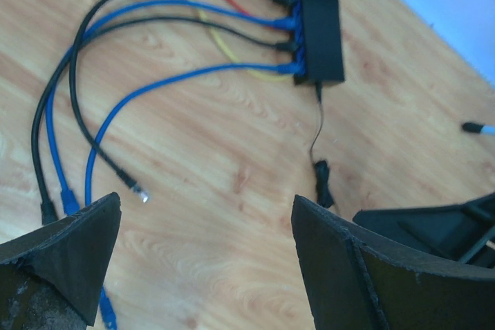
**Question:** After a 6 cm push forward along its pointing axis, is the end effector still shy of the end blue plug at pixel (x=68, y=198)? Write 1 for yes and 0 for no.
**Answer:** 1

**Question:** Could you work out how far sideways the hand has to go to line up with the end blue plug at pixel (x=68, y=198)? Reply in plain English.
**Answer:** The off-center distance of the end blue plug at pixel (x=68, y=198) from the gripper centerline is 13.4 cm to the left.

